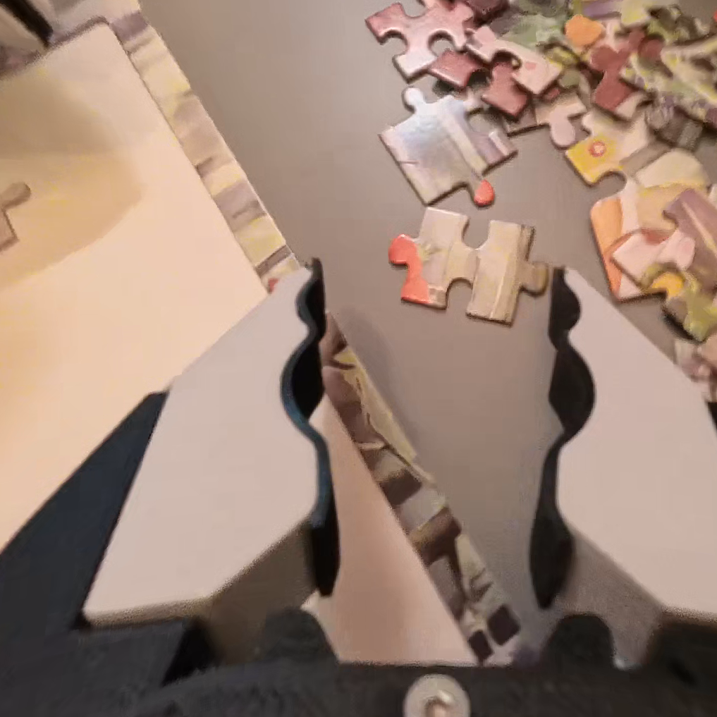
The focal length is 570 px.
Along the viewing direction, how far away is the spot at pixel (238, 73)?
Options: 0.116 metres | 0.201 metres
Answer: 0.201 metres
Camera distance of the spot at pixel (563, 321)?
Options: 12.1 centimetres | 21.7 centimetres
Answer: 12.1 centimetres
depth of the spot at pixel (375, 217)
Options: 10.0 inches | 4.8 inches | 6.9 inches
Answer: 6.9 inches
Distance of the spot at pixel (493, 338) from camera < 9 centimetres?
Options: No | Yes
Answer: No
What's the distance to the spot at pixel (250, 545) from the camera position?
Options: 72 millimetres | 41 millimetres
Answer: 72 millimetres
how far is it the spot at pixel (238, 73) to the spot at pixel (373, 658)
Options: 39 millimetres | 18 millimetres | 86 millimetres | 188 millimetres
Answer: 188 millimetres
